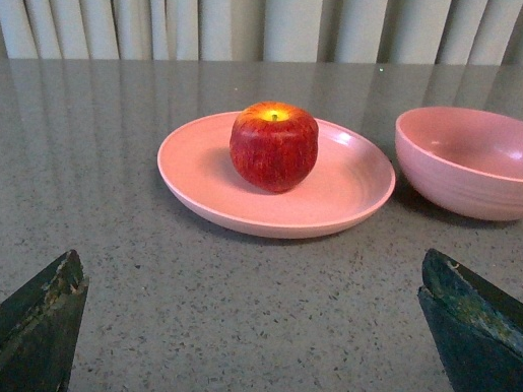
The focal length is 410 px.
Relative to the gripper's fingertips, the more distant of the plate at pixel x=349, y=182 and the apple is the plate.
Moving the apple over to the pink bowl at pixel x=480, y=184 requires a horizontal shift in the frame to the right.
